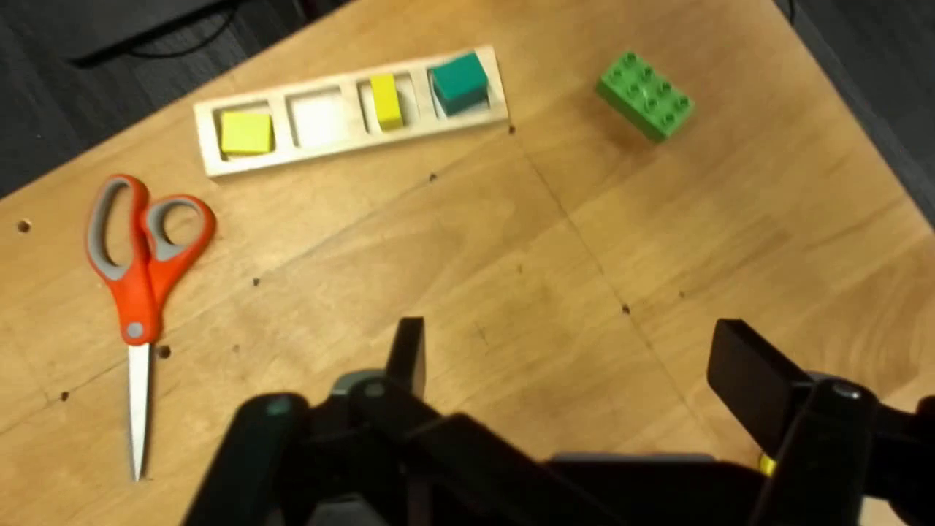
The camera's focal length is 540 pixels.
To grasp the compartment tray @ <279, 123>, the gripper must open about 5.6cm.
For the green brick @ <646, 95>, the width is 3.7cm.
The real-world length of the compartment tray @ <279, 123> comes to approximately 21.5cm.
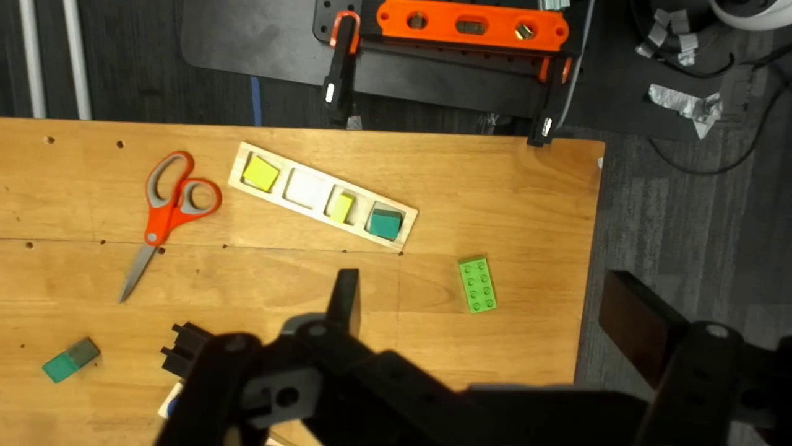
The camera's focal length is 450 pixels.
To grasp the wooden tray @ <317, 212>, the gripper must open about 5.5cm.
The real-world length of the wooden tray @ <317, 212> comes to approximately 21.6cm.
